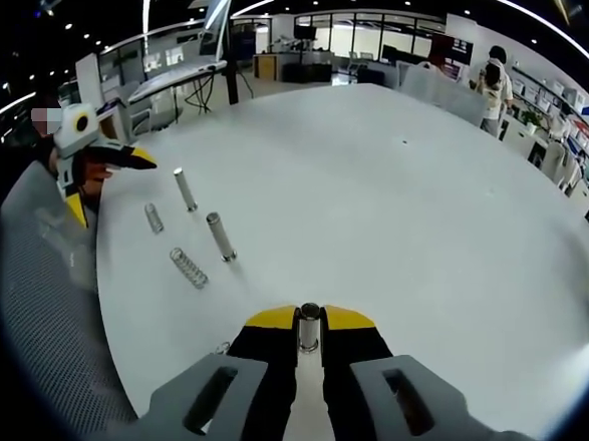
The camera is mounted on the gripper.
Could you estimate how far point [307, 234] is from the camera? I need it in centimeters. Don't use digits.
twenty-three centimetres
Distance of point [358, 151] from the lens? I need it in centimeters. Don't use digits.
thirty-six centimetres
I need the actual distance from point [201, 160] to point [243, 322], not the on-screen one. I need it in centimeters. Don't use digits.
twenty-nine centimetres
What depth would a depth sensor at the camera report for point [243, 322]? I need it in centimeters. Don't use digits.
sixteen centimetres
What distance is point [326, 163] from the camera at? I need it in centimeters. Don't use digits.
thirty-three centimetres
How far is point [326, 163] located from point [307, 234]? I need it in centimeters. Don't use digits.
fifteen centimetres
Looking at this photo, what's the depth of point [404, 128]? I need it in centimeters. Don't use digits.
forty-six centimetres
